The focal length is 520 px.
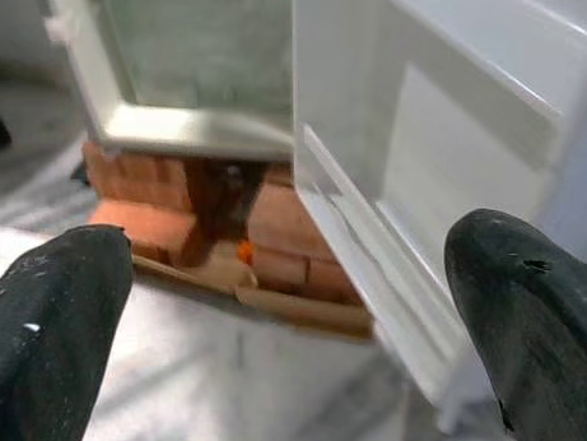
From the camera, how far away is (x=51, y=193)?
1.116 m

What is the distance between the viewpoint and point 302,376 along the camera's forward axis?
844mm

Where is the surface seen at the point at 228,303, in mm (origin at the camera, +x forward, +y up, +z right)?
(922, -149, -117)

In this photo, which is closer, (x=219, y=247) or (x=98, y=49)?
(x=98, y=49)

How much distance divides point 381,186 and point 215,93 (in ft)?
1.259

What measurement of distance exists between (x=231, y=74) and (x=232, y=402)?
0.528m

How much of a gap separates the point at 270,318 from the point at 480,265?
83.6 centimetres

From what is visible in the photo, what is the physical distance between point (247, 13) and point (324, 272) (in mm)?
413

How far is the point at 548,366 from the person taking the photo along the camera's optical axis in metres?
0.071

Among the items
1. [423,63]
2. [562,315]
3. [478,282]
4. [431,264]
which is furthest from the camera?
[431,264]

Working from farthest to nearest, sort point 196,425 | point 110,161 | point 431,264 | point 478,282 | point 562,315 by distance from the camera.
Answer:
point 110,161, point 196,425, point 431,264, point 478,282, point 562,315

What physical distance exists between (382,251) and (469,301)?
504 mm

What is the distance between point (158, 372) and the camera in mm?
841

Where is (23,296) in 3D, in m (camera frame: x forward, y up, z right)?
(0.065, -0.010, -0.035)

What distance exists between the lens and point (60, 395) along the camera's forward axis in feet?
0.224

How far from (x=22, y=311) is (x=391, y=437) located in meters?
0.808

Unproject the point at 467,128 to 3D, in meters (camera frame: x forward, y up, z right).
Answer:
(0.447, 0.078, 0.146)

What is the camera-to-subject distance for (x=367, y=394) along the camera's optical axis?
0.829 meters

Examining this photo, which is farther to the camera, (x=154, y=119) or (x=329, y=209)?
(x=154, y=119)

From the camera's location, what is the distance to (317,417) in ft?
2.638

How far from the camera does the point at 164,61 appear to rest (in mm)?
845

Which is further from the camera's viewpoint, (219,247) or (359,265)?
(219,247)

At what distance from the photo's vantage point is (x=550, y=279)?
0.074m
